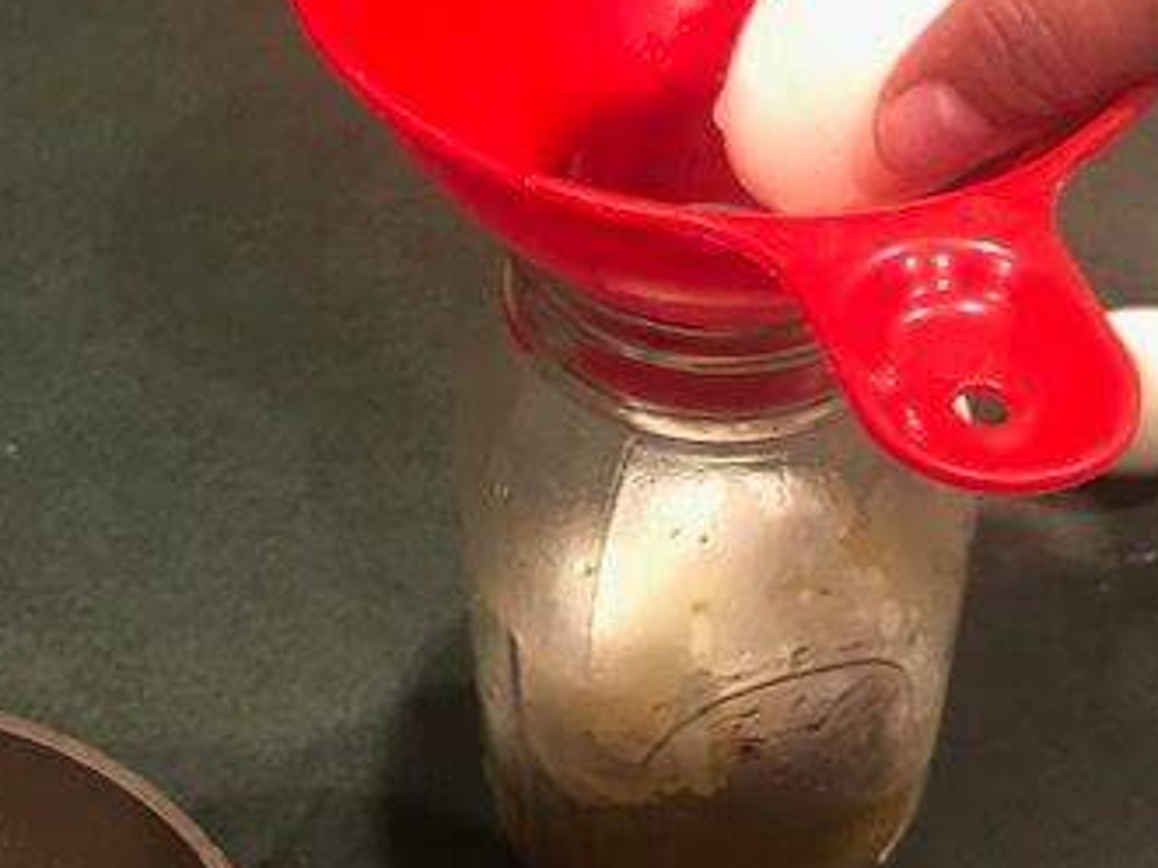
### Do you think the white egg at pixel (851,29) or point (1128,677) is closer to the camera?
The white egg at pixel (851,29).

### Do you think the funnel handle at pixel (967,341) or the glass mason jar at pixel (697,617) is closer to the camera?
The funnel handle.

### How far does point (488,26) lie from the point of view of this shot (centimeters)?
47.4 centimeters.

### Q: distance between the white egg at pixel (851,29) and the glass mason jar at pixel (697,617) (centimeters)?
10.1 centimeters.

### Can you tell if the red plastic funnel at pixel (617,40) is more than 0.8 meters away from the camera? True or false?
False.

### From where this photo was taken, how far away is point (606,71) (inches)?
19.3 inches.

